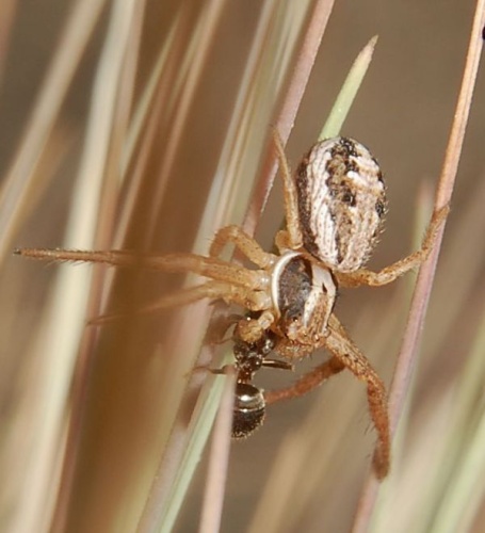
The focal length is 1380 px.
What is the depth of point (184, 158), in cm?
2.4
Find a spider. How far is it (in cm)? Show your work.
Location: (296, 274)
Endpoints: (15, 252), (447, 213)
Size in pixels = √((447 − 15)² + (252 − 213)²) = 434 px
True size ≈ 1.3 cm
Depth = focal length × true size / size in pixels = 1380 × 1.3 / 434 = 4.1 cm
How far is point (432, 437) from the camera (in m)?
0.037
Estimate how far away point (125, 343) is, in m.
0.022
